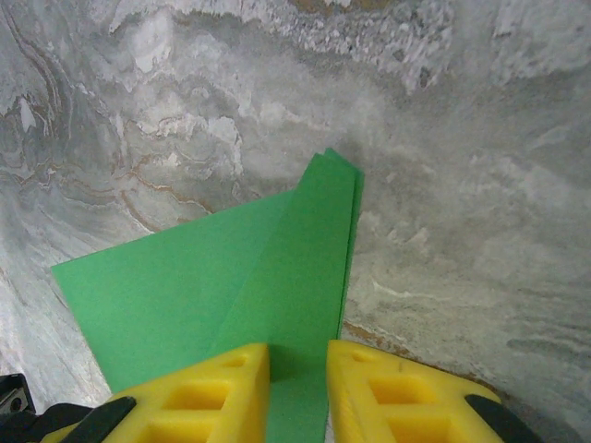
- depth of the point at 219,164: 10.7 cm
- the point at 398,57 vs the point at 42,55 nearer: the point at 398,57
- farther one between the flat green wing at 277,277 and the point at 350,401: the flat green wing at 277,277
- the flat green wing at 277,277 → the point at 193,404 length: 3.2 cm
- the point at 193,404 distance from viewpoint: 7.2 cm
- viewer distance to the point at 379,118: 7.4 cm
